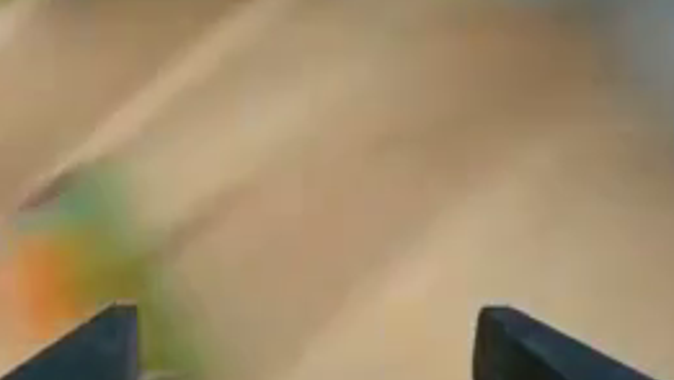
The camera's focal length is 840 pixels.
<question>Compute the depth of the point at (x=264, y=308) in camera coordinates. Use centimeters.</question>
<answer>24 cm.</answer>
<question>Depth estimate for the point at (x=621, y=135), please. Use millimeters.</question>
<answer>261 mm.</answer>
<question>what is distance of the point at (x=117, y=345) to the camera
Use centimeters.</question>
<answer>9 cm.</answer>
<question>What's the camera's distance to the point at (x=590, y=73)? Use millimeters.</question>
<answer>268 mm.</answer>
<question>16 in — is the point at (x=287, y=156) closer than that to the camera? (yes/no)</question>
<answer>Yes.</answer>
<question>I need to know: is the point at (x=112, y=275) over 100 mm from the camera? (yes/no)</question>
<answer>Yes.</answer>
